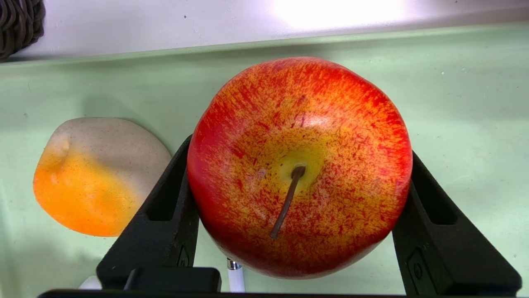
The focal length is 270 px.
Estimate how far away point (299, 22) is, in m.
0.133
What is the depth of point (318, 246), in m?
0.075
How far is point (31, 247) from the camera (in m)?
0.193
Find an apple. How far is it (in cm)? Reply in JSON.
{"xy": [300, 155], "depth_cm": 7.3}
